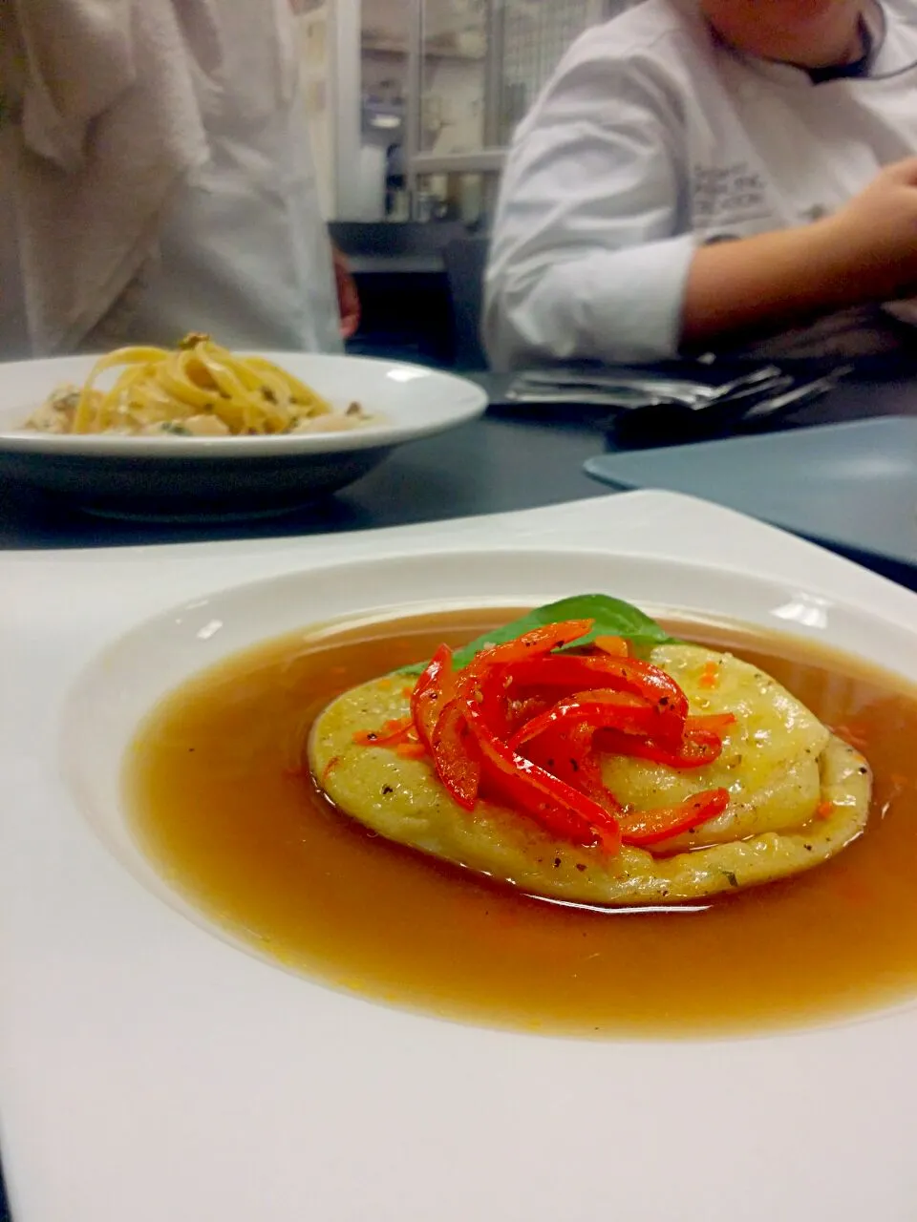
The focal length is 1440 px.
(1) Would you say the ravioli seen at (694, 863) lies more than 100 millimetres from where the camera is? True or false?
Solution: true
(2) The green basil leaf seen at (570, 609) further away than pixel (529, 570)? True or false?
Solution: false
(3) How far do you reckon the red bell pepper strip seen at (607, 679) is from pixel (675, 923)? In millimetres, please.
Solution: 51
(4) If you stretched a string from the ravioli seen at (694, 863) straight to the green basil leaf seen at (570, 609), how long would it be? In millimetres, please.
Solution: 61
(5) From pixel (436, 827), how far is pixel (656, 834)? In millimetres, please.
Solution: 41
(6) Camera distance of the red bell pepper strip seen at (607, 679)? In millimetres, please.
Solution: 279
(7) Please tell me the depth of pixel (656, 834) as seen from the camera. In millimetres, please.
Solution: 265
